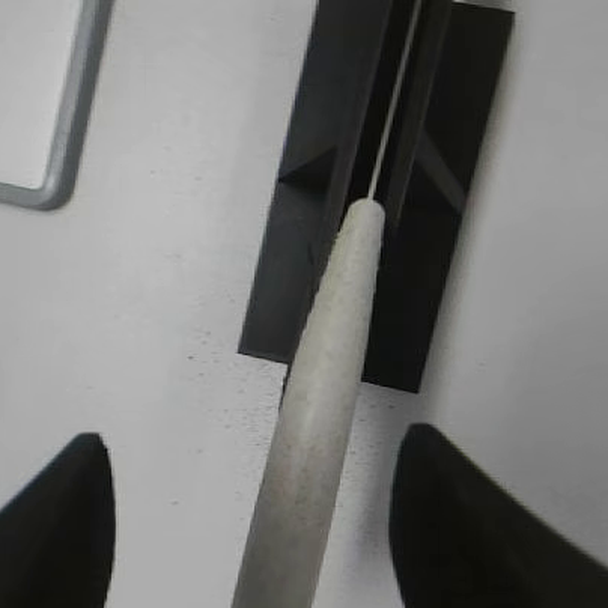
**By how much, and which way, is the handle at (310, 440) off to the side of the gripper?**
1.4 cm right.

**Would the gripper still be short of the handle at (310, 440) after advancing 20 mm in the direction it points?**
Yes

